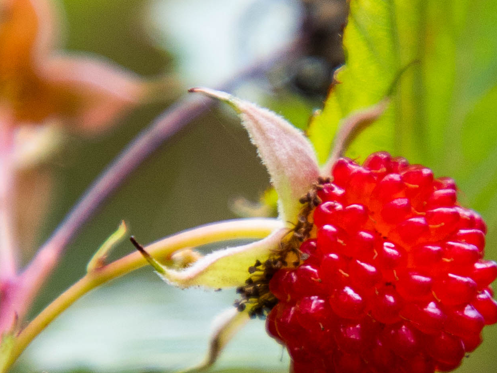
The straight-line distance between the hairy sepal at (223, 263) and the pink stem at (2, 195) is 2.5 centimetres.
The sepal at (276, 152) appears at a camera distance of 10.1 centimetres.
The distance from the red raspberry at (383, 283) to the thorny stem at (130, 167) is 2.5 centimetres.
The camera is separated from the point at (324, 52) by 14.8 centimetres.
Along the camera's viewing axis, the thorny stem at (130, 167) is 11.8 centimetres out.
